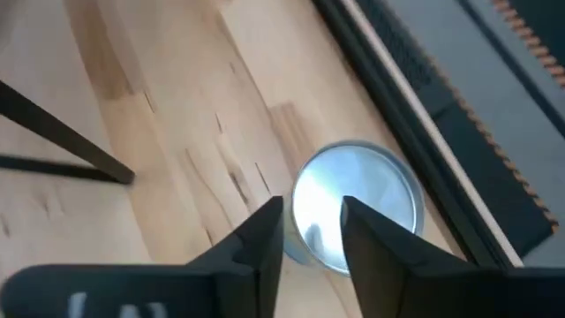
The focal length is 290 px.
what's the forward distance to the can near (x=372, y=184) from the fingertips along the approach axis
Something like 3.9 cm.
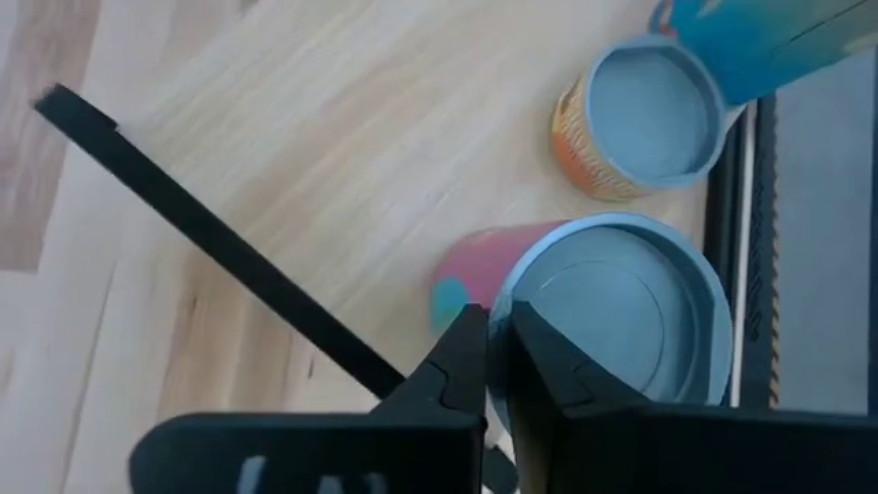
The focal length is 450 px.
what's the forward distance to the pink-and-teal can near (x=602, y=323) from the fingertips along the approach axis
Something like 0.9 cm.
